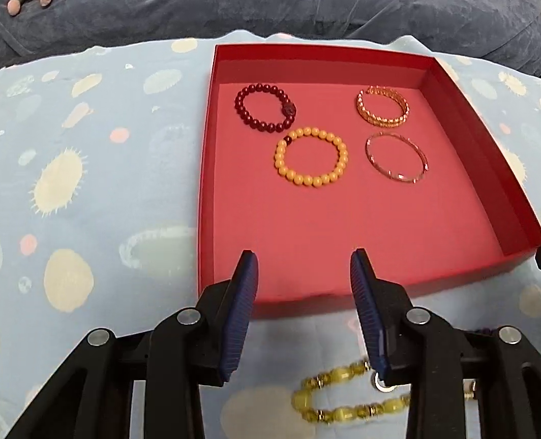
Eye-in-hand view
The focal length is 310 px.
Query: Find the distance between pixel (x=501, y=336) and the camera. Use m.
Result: The depth is 0.063 m.
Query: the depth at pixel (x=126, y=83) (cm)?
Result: Approximately 29.9 cm.
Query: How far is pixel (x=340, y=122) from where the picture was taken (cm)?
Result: About 28.2 cm.
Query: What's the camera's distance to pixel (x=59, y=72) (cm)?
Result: I'd estimate 31.3 cm.
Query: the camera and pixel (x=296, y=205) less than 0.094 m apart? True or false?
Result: false
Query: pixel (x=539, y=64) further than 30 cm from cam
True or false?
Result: true
